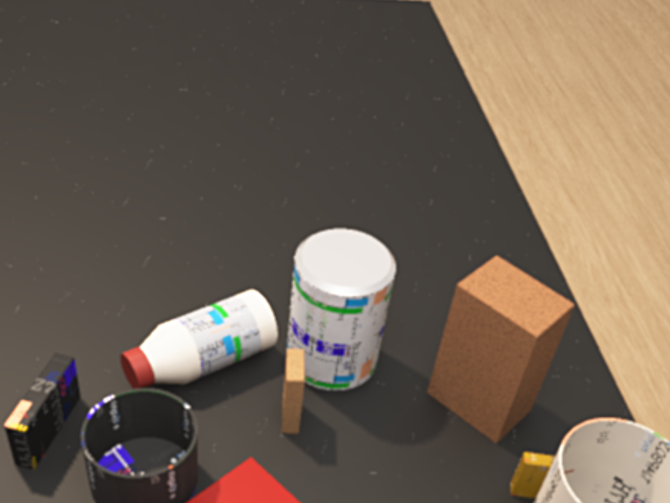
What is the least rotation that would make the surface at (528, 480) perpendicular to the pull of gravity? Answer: approximately 90°
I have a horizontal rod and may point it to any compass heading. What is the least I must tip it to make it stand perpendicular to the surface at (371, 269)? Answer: approximately 90°
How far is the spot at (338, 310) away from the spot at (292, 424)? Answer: approximately 9.4 cm
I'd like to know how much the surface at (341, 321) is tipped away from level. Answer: approximately 90°
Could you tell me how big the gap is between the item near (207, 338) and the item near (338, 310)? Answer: approximately 0.9 cm
